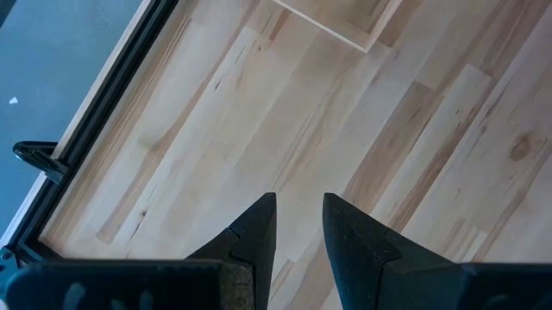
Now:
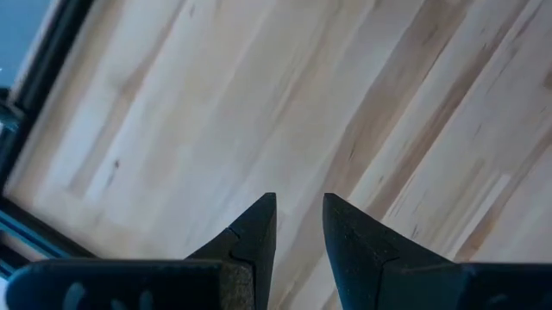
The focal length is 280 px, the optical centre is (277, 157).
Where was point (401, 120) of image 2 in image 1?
[393, 183]
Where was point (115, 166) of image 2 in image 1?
[142, 216]
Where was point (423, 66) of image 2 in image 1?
[410, 138]
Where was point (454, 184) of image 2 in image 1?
[439, 239]
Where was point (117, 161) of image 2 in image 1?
[145, 211]
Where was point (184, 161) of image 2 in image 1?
[204, 213]
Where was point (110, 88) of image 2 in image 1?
[143, 147]
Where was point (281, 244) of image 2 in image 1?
[288, 290]
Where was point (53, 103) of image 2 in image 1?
[92, 159]
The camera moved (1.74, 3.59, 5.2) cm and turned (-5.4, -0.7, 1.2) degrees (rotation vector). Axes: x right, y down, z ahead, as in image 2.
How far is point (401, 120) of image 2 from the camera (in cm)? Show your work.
Same point in image 1: (393, 183)
Lens distortion: small
Corrected for the turn = (393, 183) rotated by (5.4, 0.7, -1.2) degrees = (397, 154)
Shift in y = 154 - 120 = 34 px
Pixels from centre = 154 - 157 = -3 px
Depth = (focal length · move down - pixels from centre · move ahead) / shift = (280 · 3.59 - (-3) · 5.2) / 34 = (1005.2 - (-15.6)) / 34 = 1020.8 / 34 = 30.0 cm
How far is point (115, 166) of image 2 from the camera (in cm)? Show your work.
Same point in image 1: (142, 216)
Lens distortion: small
Corrected for the turn = (142, 216) rotated by (5.4, 0.7, -1.2) degrees = (149, 191)
Shift in x = 149 - 115 = 34 px
Pixels from centre = 149 - 277 = -128 px
Depth = (focal length · move right - pixels from centre · move ahead) / shift = (280 · 1.74 - (-128) · 5.2) / 34 = (487.2 - (-665.6)) / 34 = 1152.8 / 34 = 33.9 cm
